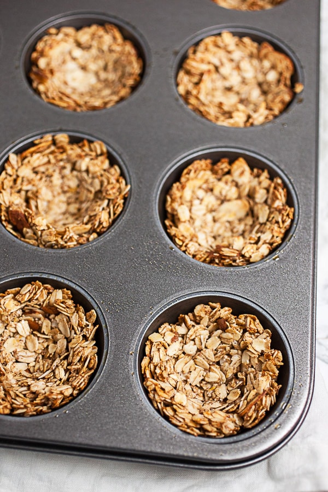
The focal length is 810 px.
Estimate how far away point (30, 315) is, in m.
0.364
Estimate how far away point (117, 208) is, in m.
0.382
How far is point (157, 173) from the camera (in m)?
0.391
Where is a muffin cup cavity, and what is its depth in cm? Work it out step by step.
Position in the image: (181, 393)
Endpoints: (159, 310), (261, 430)
Span in the image = √((261 - 159)² + (430 - 310)²) = 157 px
Real span ≈ 6.8 cm
Distance = focal length · real span / span in the image = 810 · 6.8 / 157 = 35.1 cm
